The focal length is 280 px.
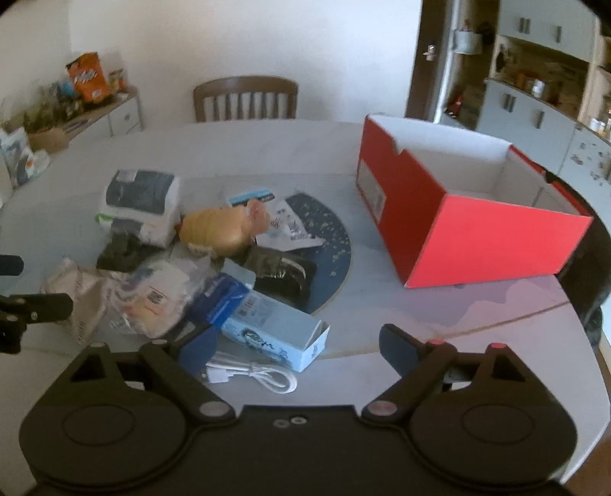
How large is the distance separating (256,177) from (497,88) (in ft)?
8.33

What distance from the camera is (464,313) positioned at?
0.817 ft

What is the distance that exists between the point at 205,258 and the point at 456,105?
3104mm

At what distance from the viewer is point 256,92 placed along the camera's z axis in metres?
1.11

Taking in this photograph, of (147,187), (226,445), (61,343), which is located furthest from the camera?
(147,187)

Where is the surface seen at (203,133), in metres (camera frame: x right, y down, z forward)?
(-0.210, -0.279, 0.557)

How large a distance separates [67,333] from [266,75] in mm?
1254

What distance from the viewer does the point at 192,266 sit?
8.15 inches

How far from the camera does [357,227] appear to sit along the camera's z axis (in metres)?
0.34

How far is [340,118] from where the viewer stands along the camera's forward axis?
125.6cm

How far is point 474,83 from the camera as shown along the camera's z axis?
79.84 inches

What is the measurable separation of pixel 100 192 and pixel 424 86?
330.6 cm

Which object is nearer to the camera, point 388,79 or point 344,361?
point 344,361

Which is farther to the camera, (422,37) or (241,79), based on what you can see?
(422,37)

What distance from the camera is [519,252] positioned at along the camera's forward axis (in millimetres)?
245

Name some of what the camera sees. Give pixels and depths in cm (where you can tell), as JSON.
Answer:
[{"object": "open red cardboard box", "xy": [470, 229], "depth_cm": 21.6}, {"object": "white coiled cable", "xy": [260, 376]}, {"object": "round marble table", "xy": [401, 301], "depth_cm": 25.8}]

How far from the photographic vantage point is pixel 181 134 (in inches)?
21.99

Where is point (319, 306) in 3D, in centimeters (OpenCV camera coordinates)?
(1.9, 4.0, 25.0)
